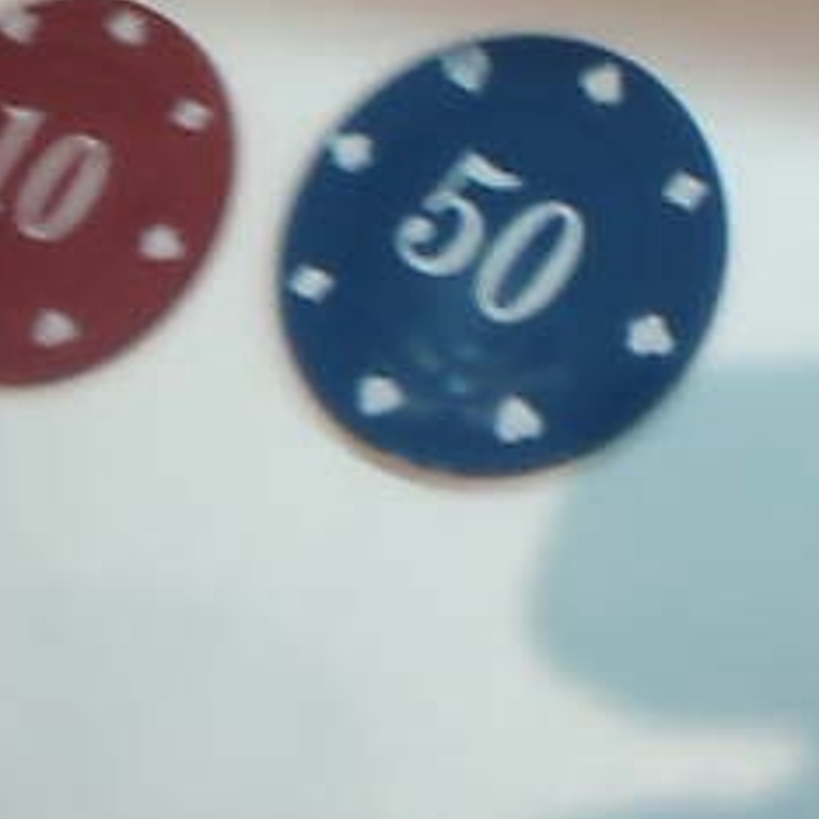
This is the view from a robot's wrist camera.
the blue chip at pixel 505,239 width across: 3.7 centimetres
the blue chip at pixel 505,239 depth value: 13.1 centimetres
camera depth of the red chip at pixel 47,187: 14.7 centimetres
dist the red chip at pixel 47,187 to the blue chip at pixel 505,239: 4.5 centimetres
